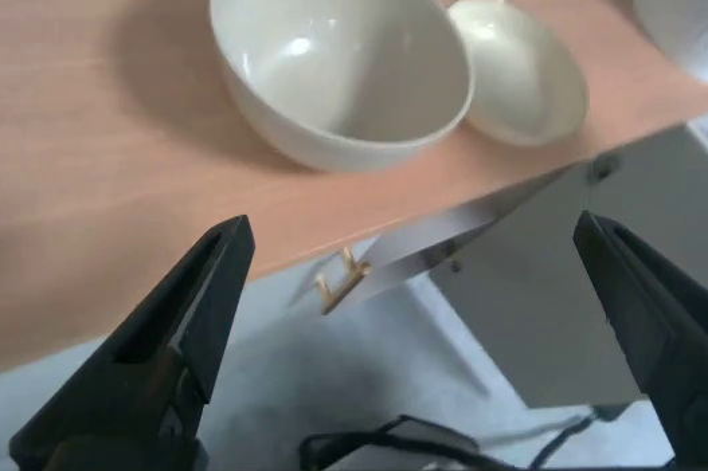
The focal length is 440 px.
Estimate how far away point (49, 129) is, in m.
0.205
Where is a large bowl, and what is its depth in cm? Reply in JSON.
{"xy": [351, 71], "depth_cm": 28.3}
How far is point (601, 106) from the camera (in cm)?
38.8
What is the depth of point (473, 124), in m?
0.306
